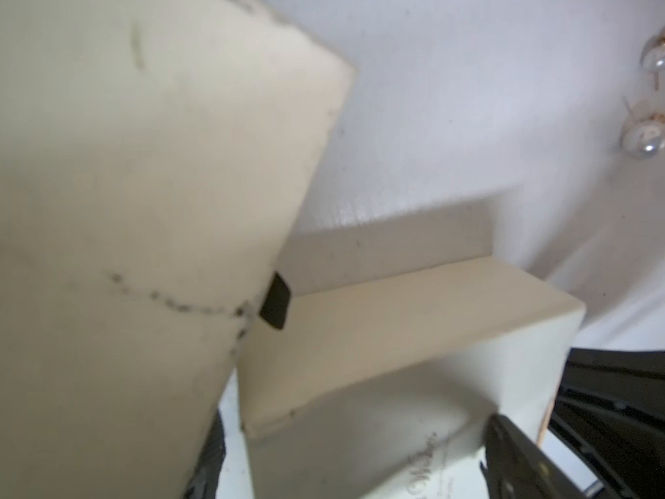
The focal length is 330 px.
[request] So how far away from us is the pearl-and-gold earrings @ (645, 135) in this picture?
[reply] I'd estimate 10.6cm.
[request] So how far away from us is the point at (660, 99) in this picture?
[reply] I'd estimate 11.3cm.
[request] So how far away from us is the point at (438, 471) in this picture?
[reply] I'd estimate 9.0cm.
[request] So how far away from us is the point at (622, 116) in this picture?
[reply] I'd estimate 10.8cm.
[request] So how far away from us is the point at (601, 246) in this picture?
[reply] I'd estimate 13.0cm.
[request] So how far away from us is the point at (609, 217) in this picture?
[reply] I'd estimate 12.5cm.
